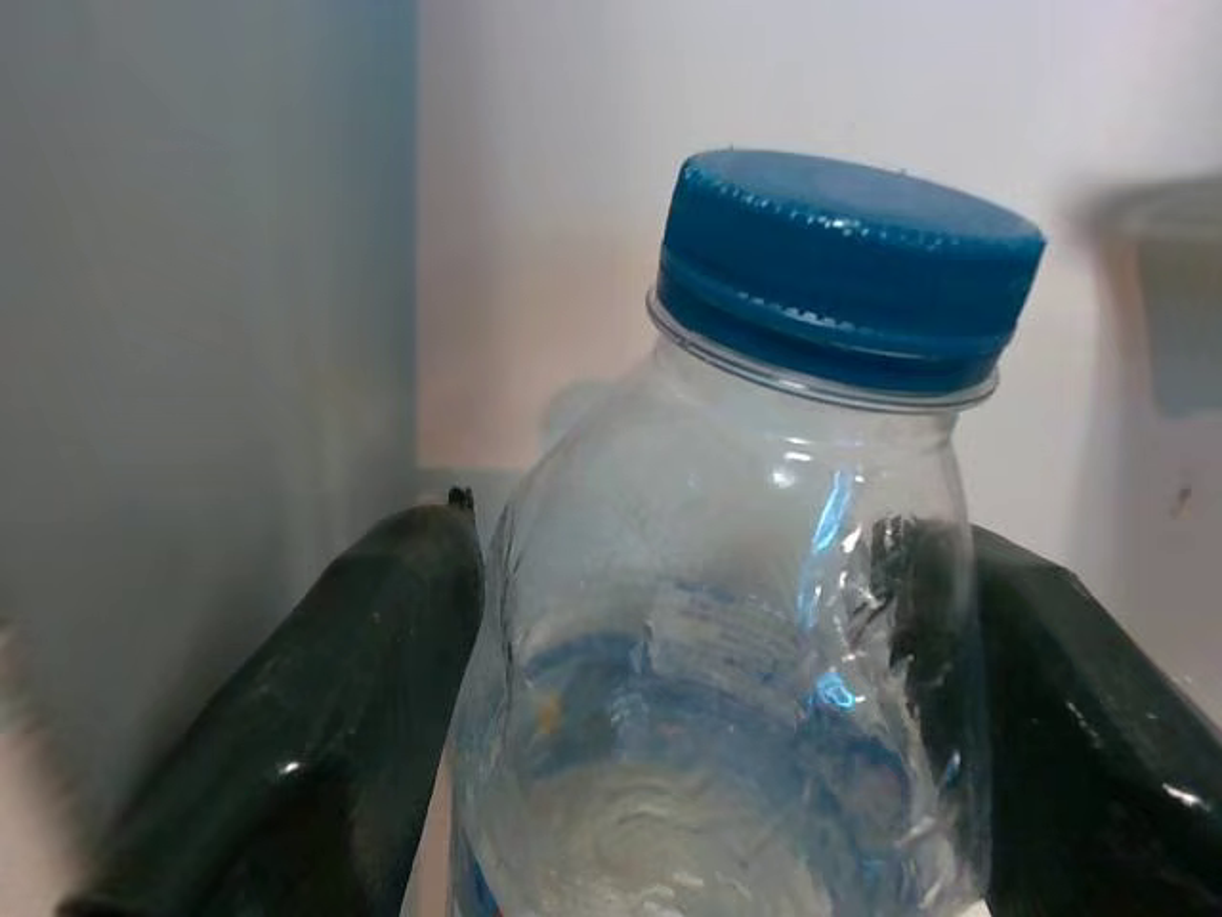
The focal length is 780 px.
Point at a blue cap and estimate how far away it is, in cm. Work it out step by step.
Position in the image: (841, 258)
Endpoints: (664, 229), (1017, 323)
Size in pixels = √((1017 − 664)² + (323 − 229)²) = 365 px
True size ≈ 3.0 cm
Depth = focal length × true size ÷ size in pixels = 780 × 3.0 ÷ 365 = 6.4 cm
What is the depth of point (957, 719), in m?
0.074
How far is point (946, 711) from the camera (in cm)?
7.4
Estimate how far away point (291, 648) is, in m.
0.064
